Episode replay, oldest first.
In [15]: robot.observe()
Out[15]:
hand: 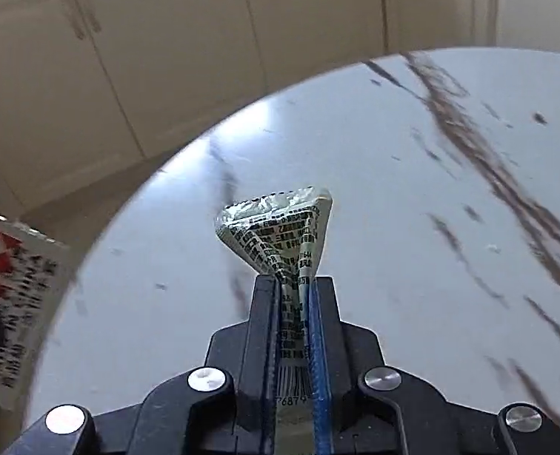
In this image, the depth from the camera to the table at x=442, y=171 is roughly 11.0 inches.
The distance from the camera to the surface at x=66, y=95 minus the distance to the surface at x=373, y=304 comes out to 35.4 inches.
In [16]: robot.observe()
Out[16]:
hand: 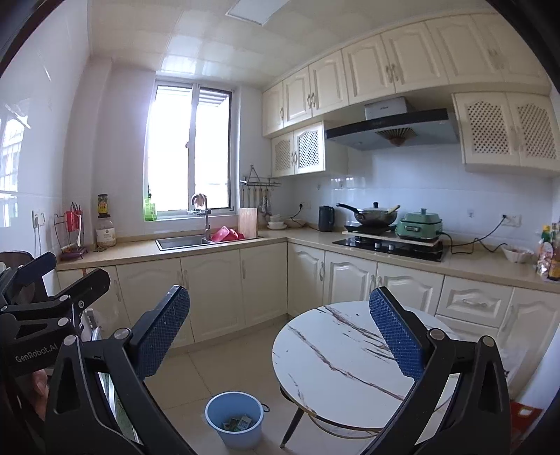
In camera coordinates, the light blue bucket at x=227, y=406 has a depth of 28.9 inches.
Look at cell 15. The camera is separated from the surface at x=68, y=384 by 9.0 inches.
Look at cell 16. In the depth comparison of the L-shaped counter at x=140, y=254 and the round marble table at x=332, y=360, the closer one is the round marble table.
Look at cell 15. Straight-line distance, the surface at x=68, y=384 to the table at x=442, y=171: 10.2 inches.
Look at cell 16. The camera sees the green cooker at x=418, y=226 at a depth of 39.9 inches.
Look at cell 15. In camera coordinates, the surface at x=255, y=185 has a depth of 11.9 inches.
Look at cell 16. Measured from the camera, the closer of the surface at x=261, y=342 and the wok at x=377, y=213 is the wok at x=377, y=213.
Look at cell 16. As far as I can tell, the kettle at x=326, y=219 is 79.4 inches from the camera.
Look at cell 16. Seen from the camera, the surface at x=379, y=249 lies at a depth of 48.7 inches.
